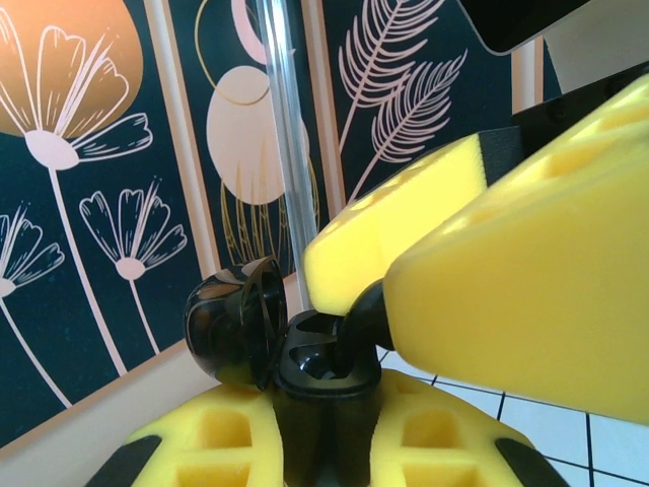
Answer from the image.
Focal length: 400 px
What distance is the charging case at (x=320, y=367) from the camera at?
8.2 cm
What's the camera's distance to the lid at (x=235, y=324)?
6.9 cm
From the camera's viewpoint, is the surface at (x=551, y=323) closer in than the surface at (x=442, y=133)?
yes
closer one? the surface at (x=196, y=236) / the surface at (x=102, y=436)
the surface at (x=102, y=436)
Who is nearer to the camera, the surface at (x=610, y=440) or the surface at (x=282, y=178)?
the surface at (x=610, y=440)
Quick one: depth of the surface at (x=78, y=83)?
47.8 cm
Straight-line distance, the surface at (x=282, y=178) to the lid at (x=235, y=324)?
77.2 cm
